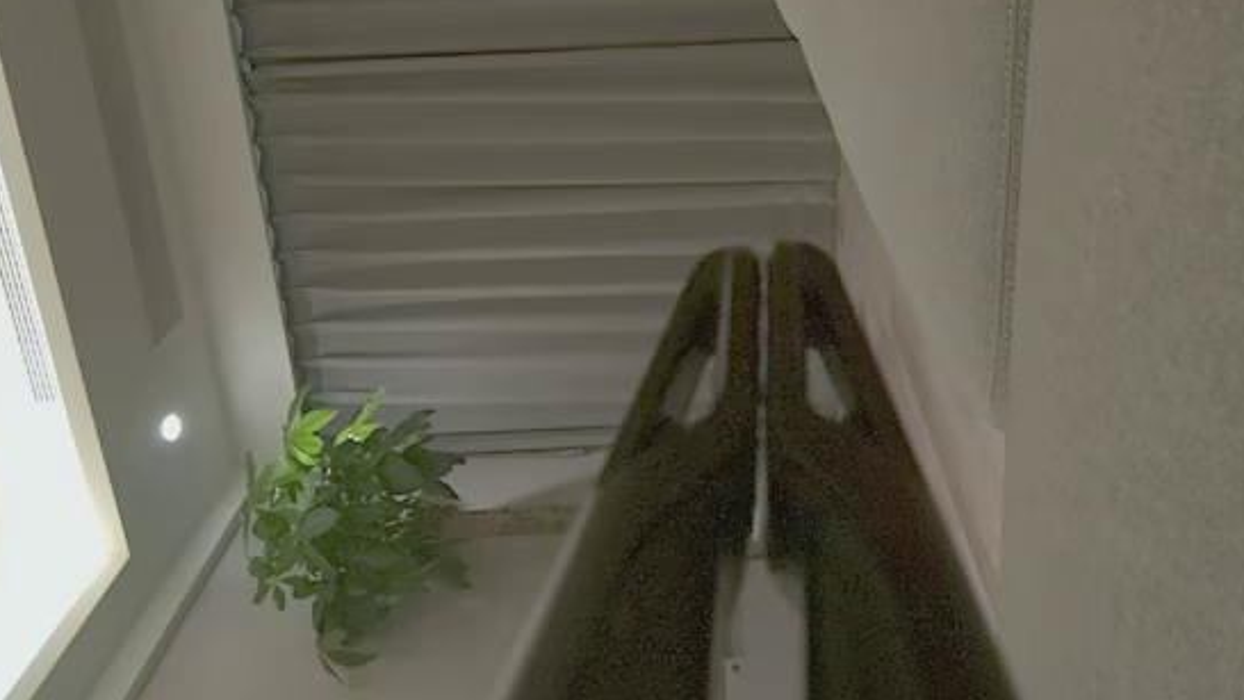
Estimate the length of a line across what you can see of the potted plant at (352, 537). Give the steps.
Actual size: about 67.7 cm
Endpoints: (344, 426), (363, 662)
Size in pixels = sqrt((363 - 344)^2 + (662 - 426)^2) = 237 px
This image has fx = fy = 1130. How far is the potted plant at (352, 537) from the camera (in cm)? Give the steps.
Depth = focal length * actual size / size in pixels = 1130 * 67.7 / 237 = 322.8 cm
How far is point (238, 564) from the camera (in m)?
3.533
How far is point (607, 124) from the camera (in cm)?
377.8
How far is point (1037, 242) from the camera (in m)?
0.392
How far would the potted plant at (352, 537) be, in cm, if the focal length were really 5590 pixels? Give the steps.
Depth = focal length * actual size / size in pixels = 5590 * 67.7 / 237 = 1596.8 cm
